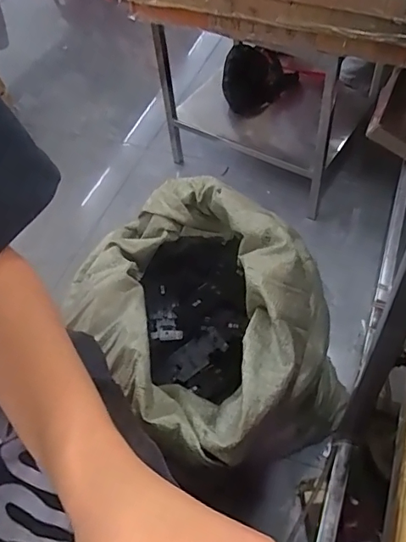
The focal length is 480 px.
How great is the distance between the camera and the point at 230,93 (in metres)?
1.397

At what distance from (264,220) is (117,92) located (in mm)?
1371

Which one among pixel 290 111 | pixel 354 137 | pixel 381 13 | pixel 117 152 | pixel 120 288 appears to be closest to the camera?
pixel 120 288

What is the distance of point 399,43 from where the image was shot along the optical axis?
0.851 metres

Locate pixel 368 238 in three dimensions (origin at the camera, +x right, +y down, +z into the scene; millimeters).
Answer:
(439, -86, 1261)

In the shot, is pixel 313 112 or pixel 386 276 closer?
pixel 386 276

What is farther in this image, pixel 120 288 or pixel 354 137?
pixel 354 137

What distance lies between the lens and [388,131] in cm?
113.9

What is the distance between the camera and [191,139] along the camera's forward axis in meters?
1.416

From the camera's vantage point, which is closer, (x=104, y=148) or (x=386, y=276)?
(x=386, y=276)

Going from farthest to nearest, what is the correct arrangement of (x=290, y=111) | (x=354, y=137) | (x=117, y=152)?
(x=117, y=152), (x=290, y=111), (x=354, y=137)

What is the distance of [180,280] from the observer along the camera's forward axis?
815 mm

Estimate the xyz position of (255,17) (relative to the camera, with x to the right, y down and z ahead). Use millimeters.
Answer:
(103, -498, 911)

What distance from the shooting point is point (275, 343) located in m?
0.581

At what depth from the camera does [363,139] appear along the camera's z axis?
4.069 feet

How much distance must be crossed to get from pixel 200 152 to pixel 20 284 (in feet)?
3.934

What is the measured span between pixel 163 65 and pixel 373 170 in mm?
633

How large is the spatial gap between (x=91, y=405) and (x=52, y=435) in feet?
0.074

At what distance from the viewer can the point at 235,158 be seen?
4.548 feet

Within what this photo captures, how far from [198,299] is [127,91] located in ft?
4.157

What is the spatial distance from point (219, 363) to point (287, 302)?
204mm

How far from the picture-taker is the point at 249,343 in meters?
0.590

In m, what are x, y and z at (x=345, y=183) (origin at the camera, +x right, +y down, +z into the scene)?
(0.414, -0.254, 1.370)
